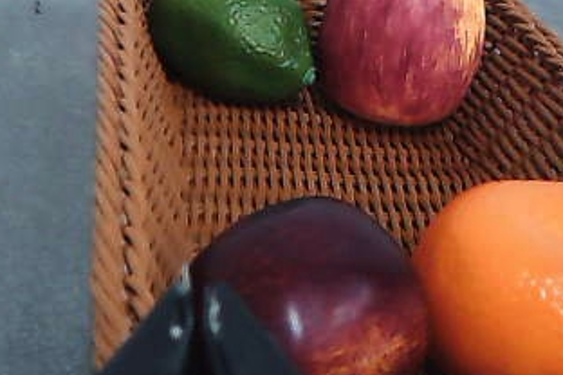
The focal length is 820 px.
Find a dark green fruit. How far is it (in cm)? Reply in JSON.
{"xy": [233, 27], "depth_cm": 34.9}
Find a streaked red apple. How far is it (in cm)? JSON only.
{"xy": [401, 44], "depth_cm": 33.7}
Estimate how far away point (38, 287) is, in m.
0.283
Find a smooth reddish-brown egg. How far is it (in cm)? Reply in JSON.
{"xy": [316, 305], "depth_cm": 19.9}
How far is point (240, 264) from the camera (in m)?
0.209
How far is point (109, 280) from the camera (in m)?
0.201
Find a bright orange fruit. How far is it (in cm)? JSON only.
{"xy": [556, 298], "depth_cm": 21.3}
